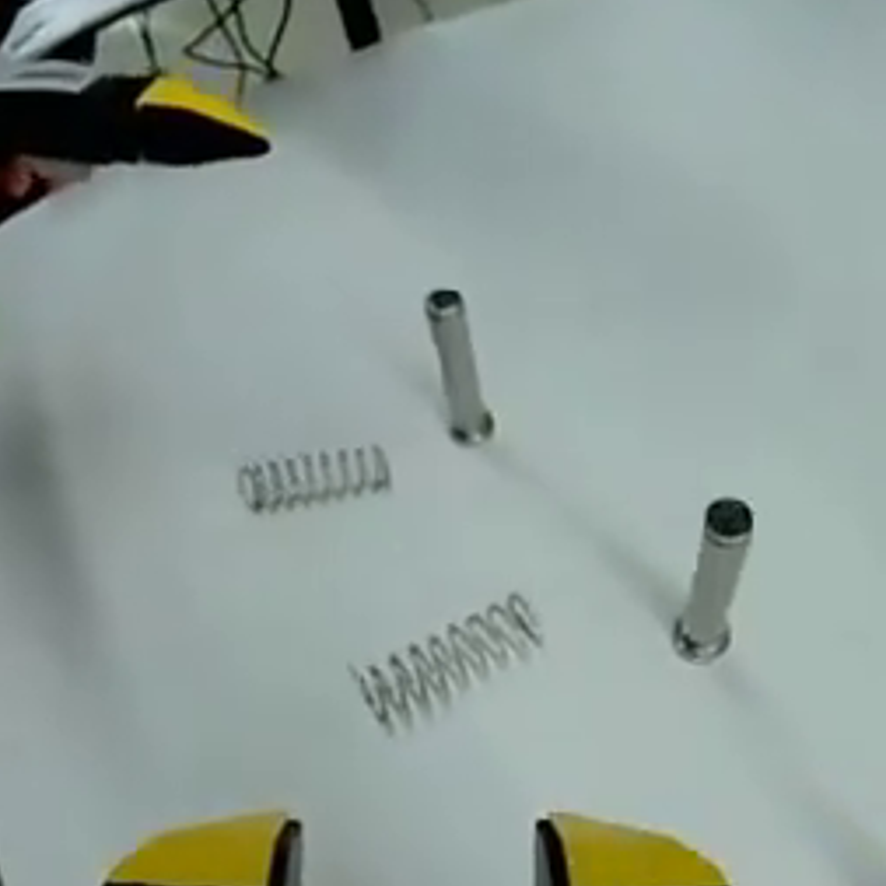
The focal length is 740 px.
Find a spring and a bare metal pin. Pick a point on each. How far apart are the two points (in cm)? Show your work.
Spring: pixel (457, 656), depth ≈ 20.6 cm
Bare metal pin: pixel (450, 323), depth ≈ 21.5 cm
Difference in the image plane ≈ 9.6 cm
Depth difference = 21.5 − 20.6 = 0.9 cm
Total distance = √(difference in the image plane² + depth difference²) = √(9.6² + 0.9²) = 9.6 cm
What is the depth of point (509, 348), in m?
0.283
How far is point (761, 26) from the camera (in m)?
0.486
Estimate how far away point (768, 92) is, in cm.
39.7
